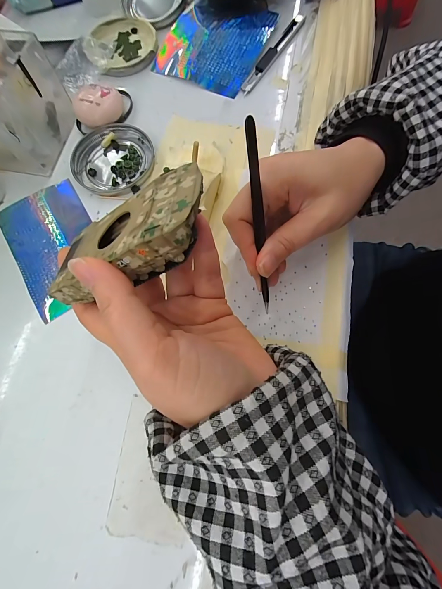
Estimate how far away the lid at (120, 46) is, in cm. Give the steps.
Edge pixels: (82, 46), (158, 46)
Actual span across the view ≈ 8.6 cm
Apparent span = 158 − 82 = 76 px
Focal length ≈ 270 px
Distance from the camera = focal length × actual span / apparent span = 270 × 8.6 / 76 = 30.6 cm
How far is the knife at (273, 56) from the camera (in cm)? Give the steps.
Edge pixels: (302, 15), (242, 91)
Actual span across the view ≈ 10.7 cm
Apparent span = √((302 − 242)² + (91 − 15)²) = 97 px
Distance from the camera = focal length × actual span / apparent span = 270 × 10.7 / 97 = 29.8 cm
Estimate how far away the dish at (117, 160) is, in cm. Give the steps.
Edge pixels: (69, 160), (154, 160)
Actual span across the view ≈ 8.3 cm
Apparent span = 154 − 69 = 85 px
Distance from the camera = focal length × actual span / apparent span = 270 × 8.3 / 85 = 26.4 cm
